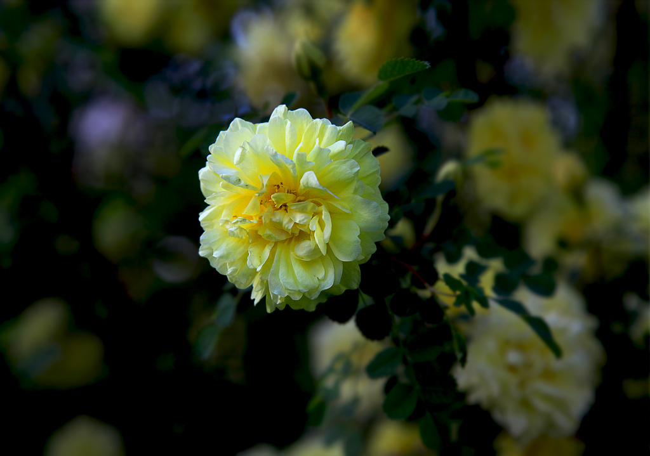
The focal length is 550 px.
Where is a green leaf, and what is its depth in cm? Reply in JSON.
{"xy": [400, 68], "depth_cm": 13.5}
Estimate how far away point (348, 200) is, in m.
0.114
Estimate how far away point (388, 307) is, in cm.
13.6
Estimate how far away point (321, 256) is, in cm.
11.5
